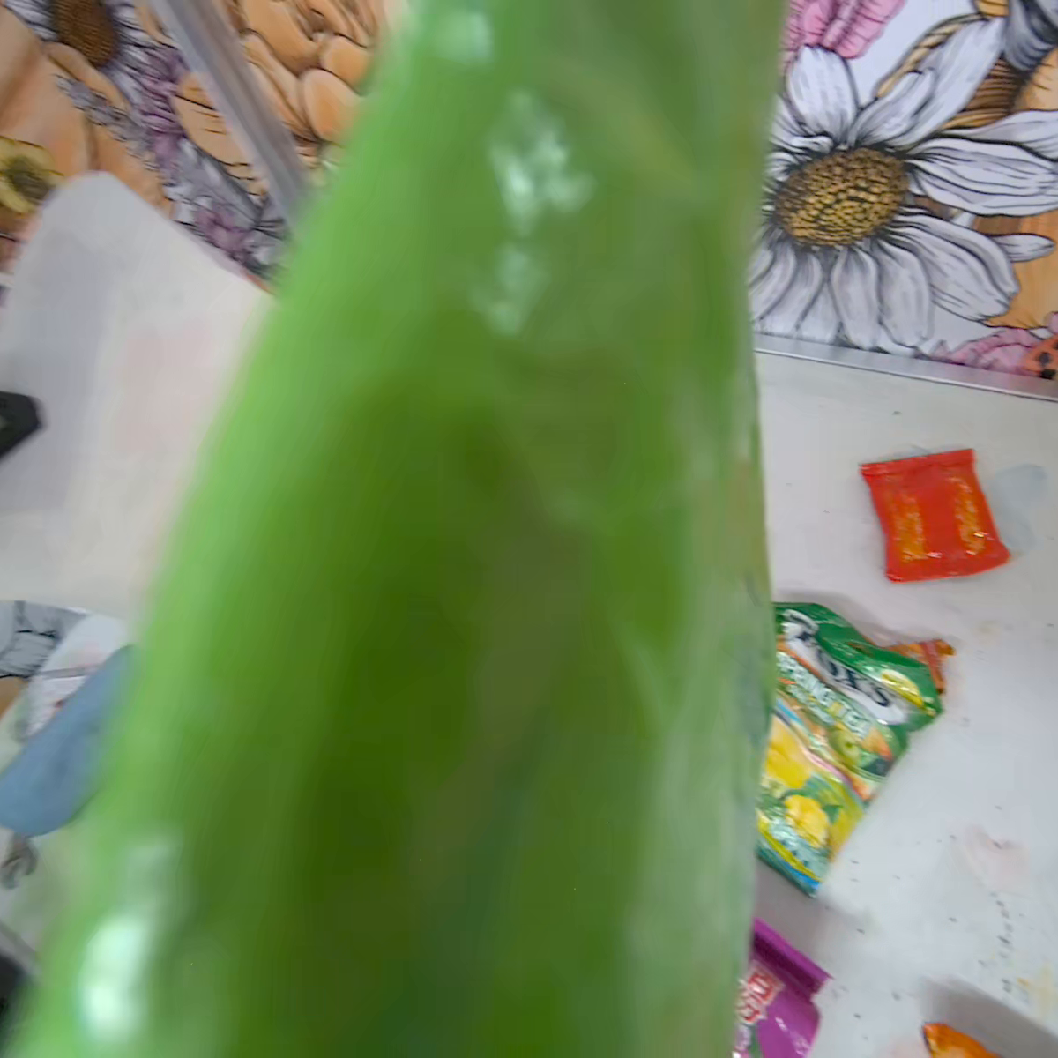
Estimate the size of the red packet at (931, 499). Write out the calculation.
Physical size ~ 10.0 cm
Endpoints: (921, 456), (951, 577)
Apparent size = sqrt((951 - 921)**2 + (577 - 456)**2) = 125 px
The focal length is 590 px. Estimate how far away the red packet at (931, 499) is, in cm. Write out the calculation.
Depth = focal length * physical size / apparent size = 590 * 10.0 / 125 = 47.2 cm
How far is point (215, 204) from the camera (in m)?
0.673
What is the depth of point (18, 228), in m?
0.531
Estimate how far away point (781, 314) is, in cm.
60.4
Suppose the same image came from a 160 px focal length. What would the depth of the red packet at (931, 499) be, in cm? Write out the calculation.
Depth = focal length * physical size / apparent size = 160 * 10.0 / 125 = 12.8 cm
